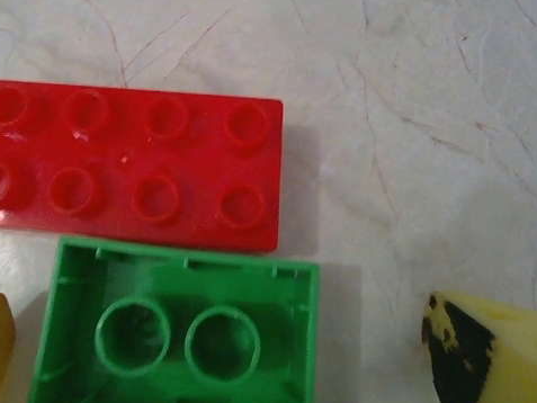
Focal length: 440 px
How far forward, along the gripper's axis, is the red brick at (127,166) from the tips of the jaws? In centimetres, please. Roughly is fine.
1 cm
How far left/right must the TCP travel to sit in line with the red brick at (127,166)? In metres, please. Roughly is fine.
0.02 m left
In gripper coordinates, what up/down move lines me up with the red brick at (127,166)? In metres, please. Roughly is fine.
0.03 m up
